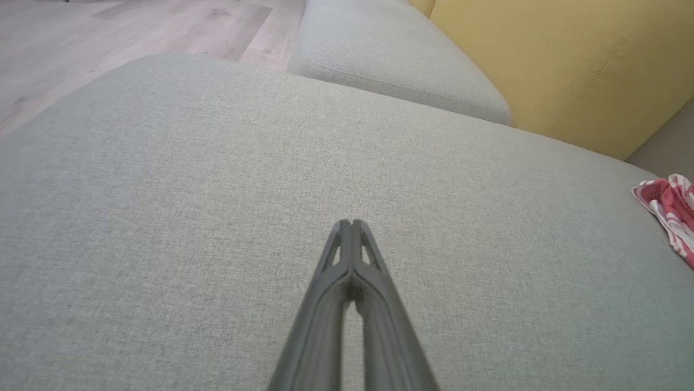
- Find the depth of the spot at 38,255.
- Roughly 16.6 centimeters.
- Which of these two is further from the camera: the spot at 278,330, the spot at 527,291?
- The spot at 527,291.
- please estimate depth for the spot at 585,107
- Roughly 61.2 centimeters.
- Please report the distance between the lens and the spot at 543,300.
- Roughly 22.7 centimeters.
- Find the depth of the spot at 492,349.
- Roughly 19.4 centimeters.
